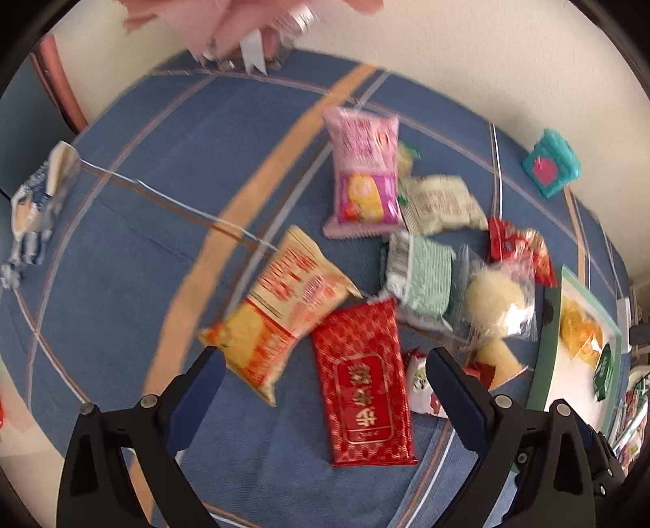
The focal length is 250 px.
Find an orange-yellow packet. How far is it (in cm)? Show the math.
Location: (299, 286)
Opposite edges: (234, 372), (329, 261)
Apparent size = sqrt((329 - 234)^2 + (372 - 261)^2) = 146 px
True size: about 9.0 cm
Depth = focal length * true size / apparent size = 250 * 9.0 / 146 = 15.4 cm
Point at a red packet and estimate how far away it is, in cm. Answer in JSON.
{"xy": [357, 341], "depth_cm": 15.4}
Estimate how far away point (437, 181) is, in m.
0.203
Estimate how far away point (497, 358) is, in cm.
15.3
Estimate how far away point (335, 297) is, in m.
0.148
